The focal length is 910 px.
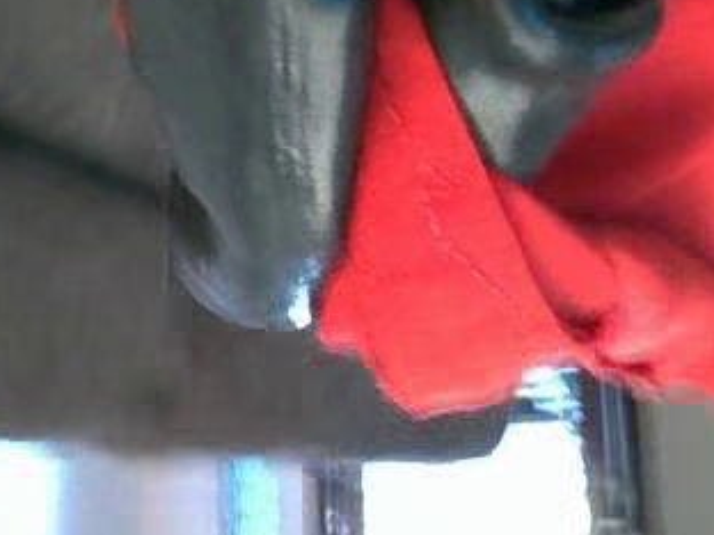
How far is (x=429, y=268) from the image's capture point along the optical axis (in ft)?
0.235

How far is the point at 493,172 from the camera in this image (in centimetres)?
6.5

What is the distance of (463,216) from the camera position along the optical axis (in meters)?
0.068

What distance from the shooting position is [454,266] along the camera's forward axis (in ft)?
0.236

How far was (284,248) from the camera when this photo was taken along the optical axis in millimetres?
67

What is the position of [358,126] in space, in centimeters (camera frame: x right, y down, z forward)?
(0.0, -0.9, 6.0)

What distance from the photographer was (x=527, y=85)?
6.1 centimetres

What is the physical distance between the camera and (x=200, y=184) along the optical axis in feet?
0.216

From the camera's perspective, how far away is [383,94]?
6.3cm

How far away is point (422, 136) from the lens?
0.064 metres
